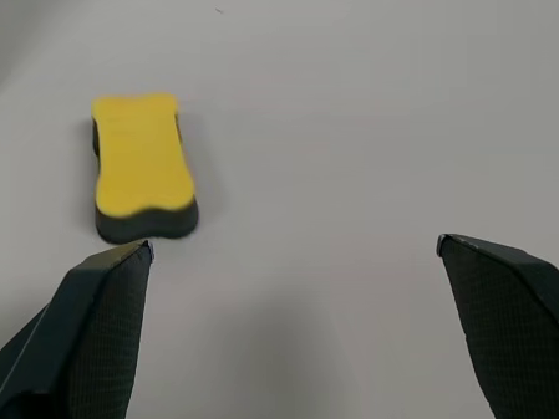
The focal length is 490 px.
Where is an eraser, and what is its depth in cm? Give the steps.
Position in the image: (141, 168)
Endpoints: (99, 171), (188, 166)
Apparent size = sqrt((188 - 99)**2 + (171 - 166)**2) = 89 px
True size ~ 3.2 cm
Distance = focal length * true size / apparent size = 490 * 3.2 / 89 = 17.6 cm
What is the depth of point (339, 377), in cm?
14.0
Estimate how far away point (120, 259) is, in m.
0.08
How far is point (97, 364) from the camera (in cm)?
6.9
